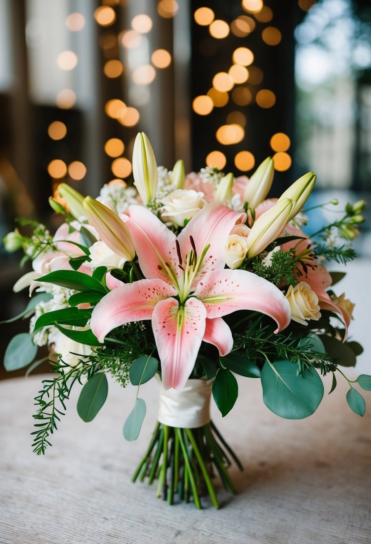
How far from the camera would you say the surface at column 279, row 464 is?
The depth is 970mm.
Determine whether the surface at column 61, row 428 is positioned farther from the camera than the cream lily bud at pixel column 144, row 168. Reply YES or NO.
YES
From this vantage point, how far off is the surface at column 21, row 446?
It's 1003mm away.
Find the real distance, not the image one, between the cream lily bud at pixel column 144, row 168 and the pale pink petal at pixel column 242, row 295.
It's about 182mm.
the camera and the surface at column 306, row 185 more than 2000mm apart? Reply YES or NO.
NO
